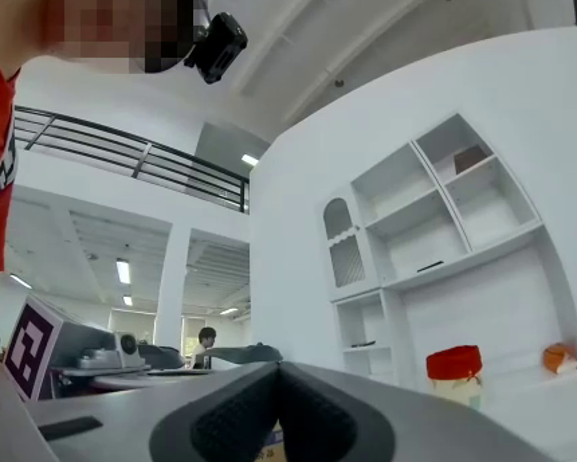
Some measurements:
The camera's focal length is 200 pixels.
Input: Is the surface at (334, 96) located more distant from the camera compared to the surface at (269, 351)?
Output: yes
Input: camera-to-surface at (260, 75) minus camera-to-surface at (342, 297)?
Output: 7.3 ft
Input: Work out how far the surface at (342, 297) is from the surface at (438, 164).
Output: 2.8 ft
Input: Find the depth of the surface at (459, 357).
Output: 1.3 ft
